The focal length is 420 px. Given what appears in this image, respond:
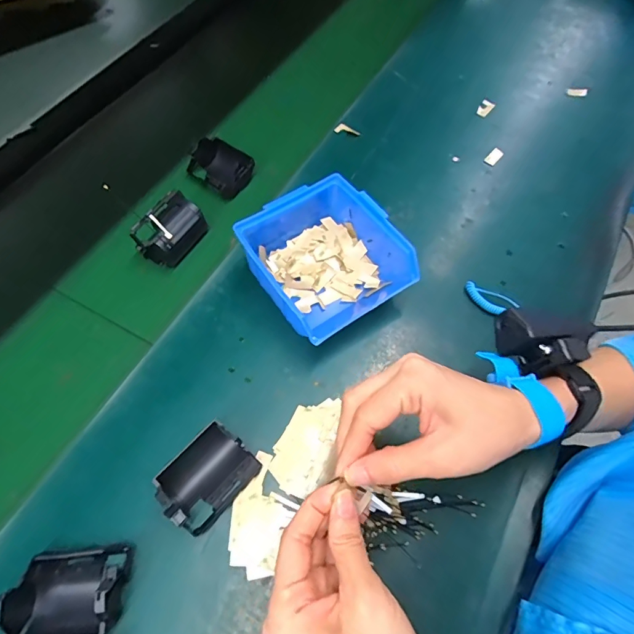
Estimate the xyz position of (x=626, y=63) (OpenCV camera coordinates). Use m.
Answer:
(0.451, -0.370, 0.612)

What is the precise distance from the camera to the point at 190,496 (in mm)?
329

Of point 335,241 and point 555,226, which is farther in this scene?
point 555,226

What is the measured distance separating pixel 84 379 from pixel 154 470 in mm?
114

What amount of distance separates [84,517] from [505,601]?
32.6 cm

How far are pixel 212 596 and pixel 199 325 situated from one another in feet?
0.733

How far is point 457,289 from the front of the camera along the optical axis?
43.1 centimetres

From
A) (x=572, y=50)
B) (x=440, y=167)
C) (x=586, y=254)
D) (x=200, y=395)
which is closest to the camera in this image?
(x=200, y=395)

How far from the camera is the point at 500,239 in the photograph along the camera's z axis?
466mm

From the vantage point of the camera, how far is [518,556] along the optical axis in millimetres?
325

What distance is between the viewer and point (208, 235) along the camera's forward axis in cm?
47.3

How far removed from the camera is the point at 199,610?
30.5 cm

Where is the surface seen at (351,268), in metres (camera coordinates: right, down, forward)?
(0.035, -0.050, 0.426)

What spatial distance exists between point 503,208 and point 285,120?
43.0 cm

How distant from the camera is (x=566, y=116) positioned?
1.812ft

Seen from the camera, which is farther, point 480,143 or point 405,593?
point 480,143

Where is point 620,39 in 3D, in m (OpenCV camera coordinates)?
(0.465, -0.426, 0.642)

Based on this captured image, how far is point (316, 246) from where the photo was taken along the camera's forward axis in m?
0.430

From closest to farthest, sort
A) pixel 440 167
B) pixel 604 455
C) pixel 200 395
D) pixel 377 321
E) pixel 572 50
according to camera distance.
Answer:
pixel 604 455
pixel 200 395
pixel 377 321
pixel 440 167
pixel 572 50

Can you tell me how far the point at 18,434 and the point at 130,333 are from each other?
4.91 inches

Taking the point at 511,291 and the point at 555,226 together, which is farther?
the point at 555,226

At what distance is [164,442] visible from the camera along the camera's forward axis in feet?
1.177

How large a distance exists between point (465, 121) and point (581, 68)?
0.218m
